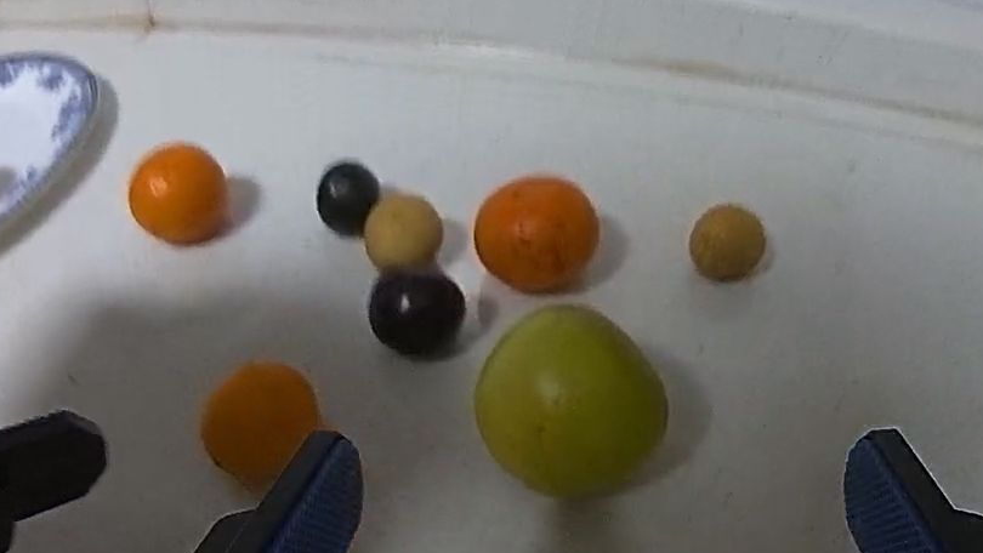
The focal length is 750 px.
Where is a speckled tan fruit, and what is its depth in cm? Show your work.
Pixel: (729, 241)
Opposite edges: (689, 243), (766, 243)
Size in pixels = 766 - 689 = 77 px
Physical size ≈ 2.7 cm
Depth = focal length × physical size / size in pixels = 750 × 2.7 / 77 = 26.3 cm
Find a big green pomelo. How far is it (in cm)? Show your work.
Pixel: (568, 400)
Opposite edges: (502, 338), (634, 470)
Size in pixels = √((634 - 502)² + (470 - 338)²) = 187 px
Physical size ≈ 4.7 cm
Depth = focal length × physical size / size in pixels = 750 × 4.7 / 187 = 18.9 cm
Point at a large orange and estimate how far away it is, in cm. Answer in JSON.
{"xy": [177, 192], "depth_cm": 24.5}
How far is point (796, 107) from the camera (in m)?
0.372
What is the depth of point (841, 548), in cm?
18.9
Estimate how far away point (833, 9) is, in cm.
36.4
